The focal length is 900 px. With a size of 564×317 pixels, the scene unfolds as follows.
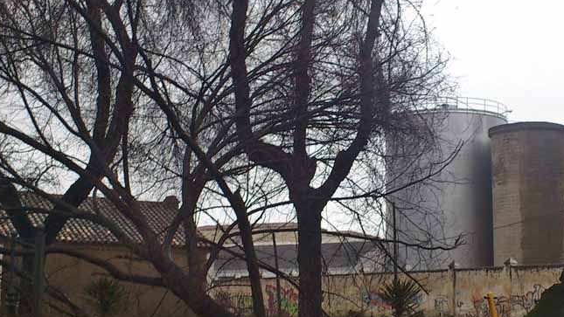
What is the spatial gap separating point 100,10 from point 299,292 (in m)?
4.05

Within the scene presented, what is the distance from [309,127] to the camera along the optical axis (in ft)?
33.4

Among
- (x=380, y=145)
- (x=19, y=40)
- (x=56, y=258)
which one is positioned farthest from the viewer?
(x=56, y=258)

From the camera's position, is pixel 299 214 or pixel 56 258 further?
pixel 56 258

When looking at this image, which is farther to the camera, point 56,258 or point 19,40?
point 56,258

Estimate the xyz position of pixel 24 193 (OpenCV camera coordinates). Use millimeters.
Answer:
(-2771, 379, 9889)

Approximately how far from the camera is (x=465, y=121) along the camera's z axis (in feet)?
118

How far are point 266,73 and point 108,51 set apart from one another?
1.89 metres

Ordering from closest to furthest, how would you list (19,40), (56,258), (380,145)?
(19,40), (380,145), (56,258)

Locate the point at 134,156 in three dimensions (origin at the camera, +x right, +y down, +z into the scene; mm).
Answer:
(-1687, -18, 10433)

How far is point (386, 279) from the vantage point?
15.0m

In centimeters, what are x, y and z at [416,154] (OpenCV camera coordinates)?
(161, -5, 1064)

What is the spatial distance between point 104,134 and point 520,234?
28586 mm

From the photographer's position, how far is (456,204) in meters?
37.9

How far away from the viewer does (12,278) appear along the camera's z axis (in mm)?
6947

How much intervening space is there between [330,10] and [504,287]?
2054 cm

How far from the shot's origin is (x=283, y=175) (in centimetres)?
1030

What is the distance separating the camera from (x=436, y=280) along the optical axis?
104 feet

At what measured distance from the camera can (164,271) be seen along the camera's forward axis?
30.1ft

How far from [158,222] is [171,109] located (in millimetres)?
4301

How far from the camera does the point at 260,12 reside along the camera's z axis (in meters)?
10.6

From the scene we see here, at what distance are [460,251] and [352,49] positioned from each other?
28.1 meters
